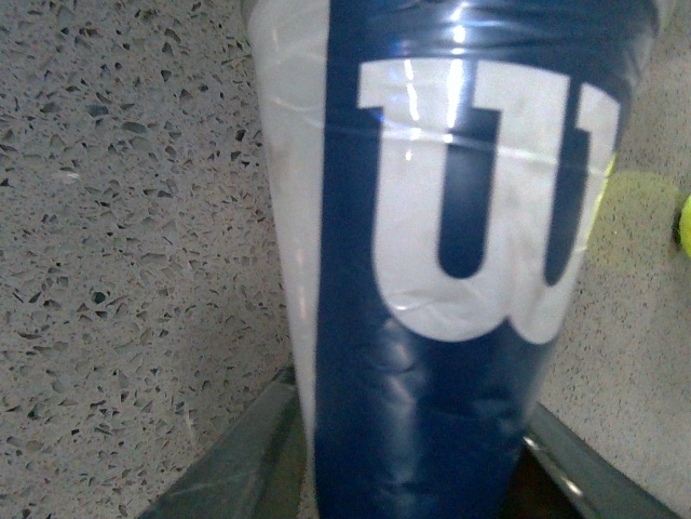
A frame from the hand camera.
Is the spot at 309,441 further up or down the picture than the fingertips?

Down.

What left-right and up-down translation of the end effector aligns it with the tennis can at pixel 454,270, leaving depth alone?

0.7 centimetres to the right and 4.0 centimetres up.

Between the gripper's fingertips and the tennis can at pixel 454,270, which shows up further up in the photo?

The tennis can at pixel 454,270.

